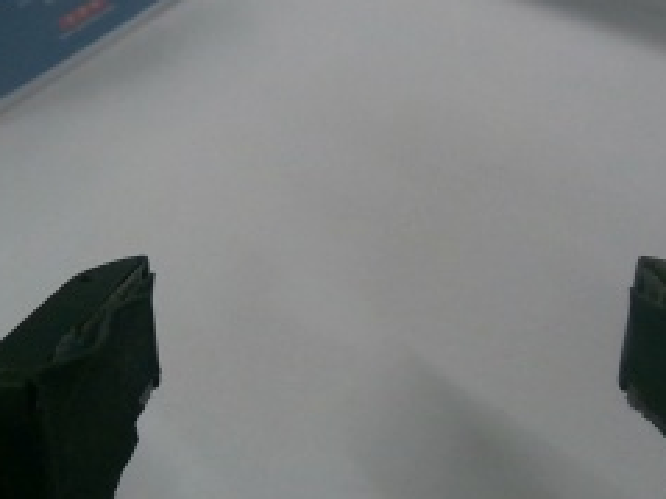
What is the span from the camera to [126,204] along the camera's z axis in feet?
0.612

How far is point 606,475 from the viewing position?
0.444ft

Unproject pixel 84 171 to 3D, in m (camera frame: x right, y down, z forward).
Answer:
(-0.079, -0.025, 0.194)

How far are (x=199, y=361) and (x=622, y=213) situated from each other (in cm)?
12.4

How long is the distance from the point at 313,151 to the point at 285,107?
0.022 meters

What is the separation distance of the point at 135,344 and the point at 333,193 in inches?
4.20

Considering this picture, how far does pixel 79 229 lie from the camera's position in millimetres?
183

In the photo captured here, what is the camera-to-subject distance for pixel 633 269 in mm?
162

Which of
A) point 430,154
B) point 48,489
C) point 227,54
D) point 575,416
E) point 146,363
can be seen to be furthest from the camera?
point 227,54

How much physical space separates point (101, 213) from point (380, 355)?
9.6cm

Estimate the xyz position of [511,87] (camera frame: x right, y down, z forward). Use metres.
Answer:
(0.059, -0.053, 0.200)

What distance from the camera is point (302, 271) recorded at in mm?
169

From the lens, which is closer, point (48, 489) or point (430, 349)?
point (48, 489)

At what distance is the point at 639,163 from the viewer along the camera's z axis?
7.06 inches

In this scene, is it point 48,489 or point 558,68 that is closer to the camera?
point 48,489

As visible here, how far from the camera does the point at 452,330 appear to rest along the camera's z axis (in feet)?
0.514

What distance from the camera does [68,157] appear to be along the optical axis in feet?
0.651

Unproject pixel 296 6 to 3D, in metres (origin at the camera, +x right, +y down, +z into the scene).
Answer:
(-0.014, -0.092, 0.230)

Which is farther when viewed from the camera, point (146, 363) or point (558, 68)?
point (558, 68)

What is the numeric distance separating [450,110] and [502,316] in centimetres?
7.4

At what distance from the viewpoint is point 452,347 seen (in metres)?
0.154

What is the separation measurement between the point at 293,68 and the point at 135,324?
0.487ft

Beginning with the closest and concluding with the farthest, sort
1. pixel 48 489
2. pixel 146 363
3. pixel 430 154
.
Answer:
pixel 48 489 < pixel 146 363 < pixel 430 154
